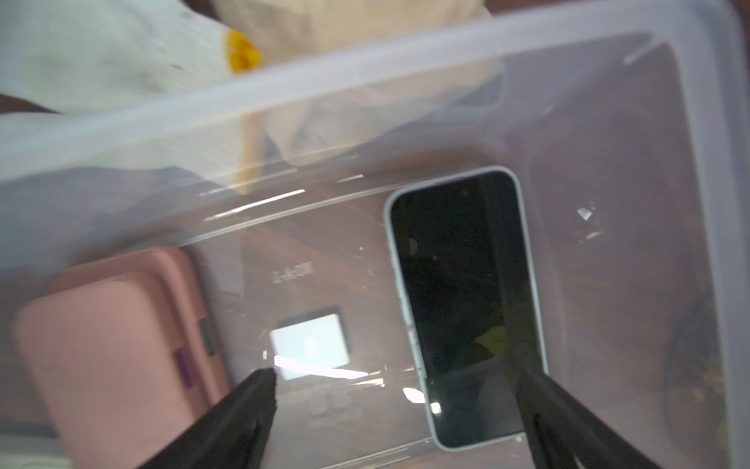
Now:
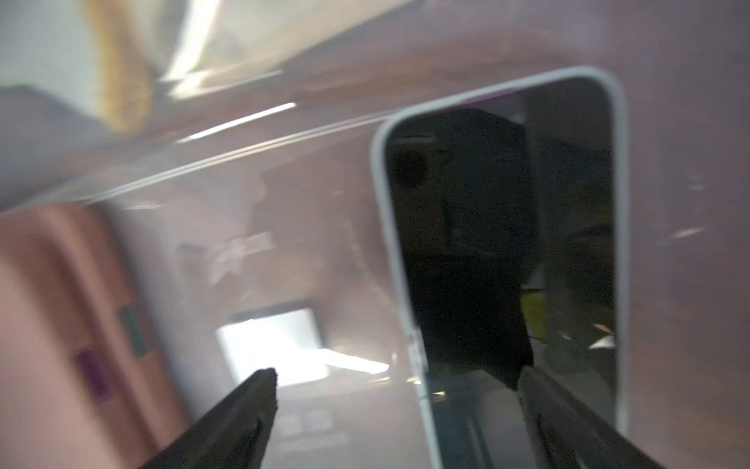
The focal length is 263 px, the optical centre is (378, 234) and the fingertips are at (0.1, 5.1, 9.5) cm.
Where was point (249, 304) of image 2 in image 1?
[292, 312]
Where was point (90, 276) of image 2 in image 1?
[185, 298]
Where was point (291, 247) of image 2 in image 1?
[325, 272]
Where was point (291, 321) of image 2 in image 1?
[322, 324]
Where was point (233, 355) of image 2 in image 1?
[279, 351]
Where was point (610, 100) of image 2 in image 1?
[515, 184]
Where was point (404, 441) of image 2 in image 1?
[405, 415]
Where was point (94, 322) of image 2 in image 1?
[184, 330]
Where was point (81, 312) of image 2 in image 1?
[177, 327]
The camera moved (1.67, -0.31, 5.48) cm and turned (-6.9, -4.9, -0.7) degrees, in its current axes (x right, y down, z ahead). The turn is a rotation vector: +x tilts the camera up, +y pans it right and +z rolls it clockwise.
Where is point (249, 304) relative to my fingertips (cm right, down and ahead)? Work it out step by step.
Same point in image 1: (292, 312)
Lens distortion: small
Corrected for the turn = (292, 312) rotated by (6.9, 4.9, 0.7) degrees = (318, 276)
Disparity in x = 318 - 249 = 69 px
Pixels from centre = 318 - 378 = -60 px
Depth = (focal length × move right - pixels from centre × move ahead) / disparity = (263 × 1.67 - (-60) × 5.48) / 69 = (439.21 - (-328.8)) / 69 = 768.01 / 69 = 11.1 cm
Right of the camera ≈ -5.4 cm
Down from the camera ≈ 2.7 cm
From the fingertips = (right, down, depth) - fingertips = (-5.4, 2.7, 11.1) - (0.1, 5.1, 9.5) = (-5.5, -2.4, 1.6) cm
Between the fingers? no
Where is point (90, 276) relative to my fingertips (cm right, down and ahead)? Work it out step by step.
Same point in image 1: (185, 298)
Lens distortion: small
Corrected for the turn = (185, 298) rotated by (6.9, 4.9, 0.7) degrees = (221, 261)
Disparity in x = 221 - 90 = 131 px
Pixels from centre = 221 - 378 = -157 px
Depth = (focal length × move right - pixels from centre × move ahead) / disparity = (263 × 1.67 - (-157) × 5.48) / 131 = (439.21 - (-860.36)) / 131 = 1299.57 / 131 = 9.9 cm
Right of the camera = (x - centre x) × depth / focal length = (90 - 378) × 9.9 / 263 = -10.8 cm
Down from the camera = (y - centre y) × depth / focal length = (276 - 234) × 9.9 / 263 = 1.6 cm
From the fingertips = (right, down, depth) - fingertips = (-10.8, 1.6, 9.9) - (0.1, 5.1, 9.5) = (-10.9, -3.5, 0.4) cm
Between the fingers? no
